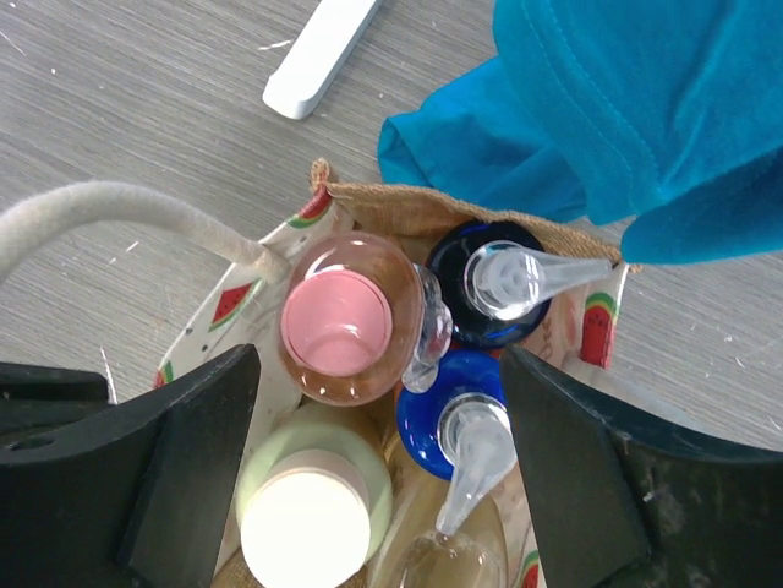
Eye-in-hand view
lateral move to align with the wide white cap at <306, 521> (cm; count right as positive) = -2.6
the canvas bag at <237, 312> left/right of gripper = left
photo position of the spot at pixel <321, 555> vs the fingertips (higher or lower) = lower
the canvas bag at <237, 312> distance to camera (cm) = 21.2
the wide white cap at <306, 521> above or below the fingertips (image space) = below
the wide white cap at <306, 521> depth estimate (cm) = 17.3
